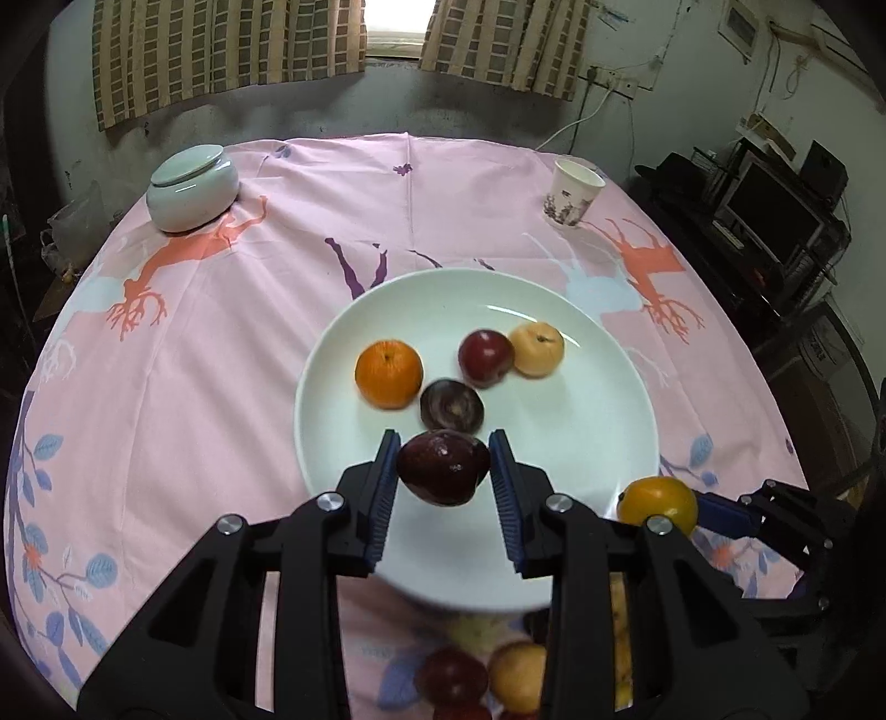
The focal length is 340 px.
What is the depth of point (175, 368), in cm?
21.8
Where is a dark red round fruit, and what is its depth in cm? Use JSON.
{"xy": [484, 353], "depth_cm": 23.0}
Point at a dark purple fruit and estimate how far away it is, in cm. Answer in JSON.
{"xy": [450, 406], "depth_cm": 21.4}
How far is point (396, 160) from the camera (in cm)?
46.4
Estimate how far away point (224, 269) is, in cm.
28.9
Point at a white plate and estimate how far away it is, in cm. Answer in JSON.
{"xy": [582, 423], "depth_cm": 24.5}
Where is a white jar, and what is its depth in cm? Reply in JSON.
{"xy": [195, 186], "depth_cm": 29.2}
